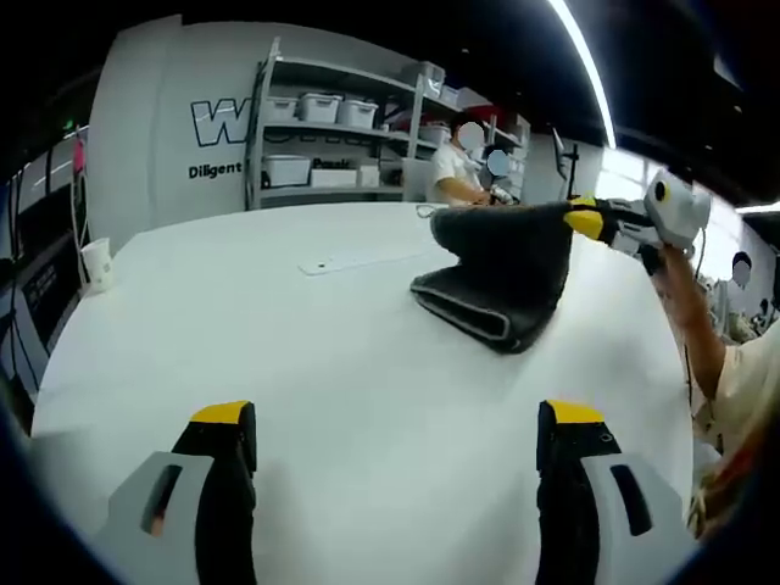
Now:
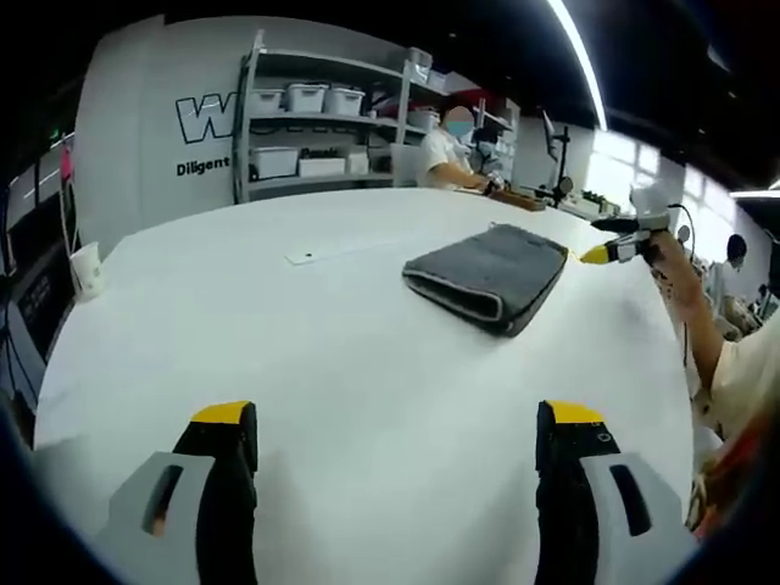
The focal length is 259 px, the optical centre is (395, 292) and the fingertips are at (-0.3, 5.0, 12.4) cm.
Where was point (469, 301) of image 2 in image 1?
[477, 319]
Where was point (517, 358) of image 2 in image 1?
[522, 376]
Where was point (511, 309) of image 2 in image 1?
[517, 328]
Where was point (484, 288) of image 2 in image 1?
[492, 307]
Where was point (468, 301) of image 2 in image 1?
[476, 319]
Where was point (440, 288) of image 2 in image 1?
[448, 305]
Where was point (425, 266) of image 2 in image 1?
[434, 283]
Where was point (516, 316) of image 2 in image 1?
[522, 334]
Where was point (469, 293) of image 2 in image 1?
[477, 311]
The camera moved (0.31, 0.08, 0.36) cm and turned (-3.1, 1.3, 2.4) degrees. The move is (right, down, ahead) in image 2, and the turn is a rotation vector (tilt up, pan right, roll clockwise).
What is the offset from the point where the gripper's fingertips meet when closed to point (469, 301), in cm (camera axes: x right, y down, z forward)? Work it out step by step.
Match in image 1: (477, 319)
Lens distortion: small
With the camera's turn undone = (477, 319) rotated by (3.1, -1.3, -2.4) degrees = (471, 301)
Disparity in x = 471 - 469 = 2 px, too small to triangulate
Estimated depth ≈ 27.6 cm
Right of the camera ≈ 8.2 cm
Down from the camera ≈ 1.1 cm
From the fingertips = (right, down, depth) - fingertips = (8.2, 1.1, 27.6) - (-0.3, 5.0, 12.4) = (8.5, -3.9, 15.2) cm
Between the fingers? no
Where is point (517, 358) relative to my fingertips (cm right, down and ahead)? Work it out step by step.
Match in image 1: (522, 376)
Lens distortion: too large to triangulate
Estimated depth ≈ 22.4 cm
Right of the camera ≈ 11.8 cm
Down from the camera ≈ 6.5 cm
From the fingertips = (right, down, depth) - fingertips = (11.8, 6.5, 22.4) - (-0.3, 5.0, 12.4) = (12.1, 1.5, 10.0) cm
Between the fingers? no
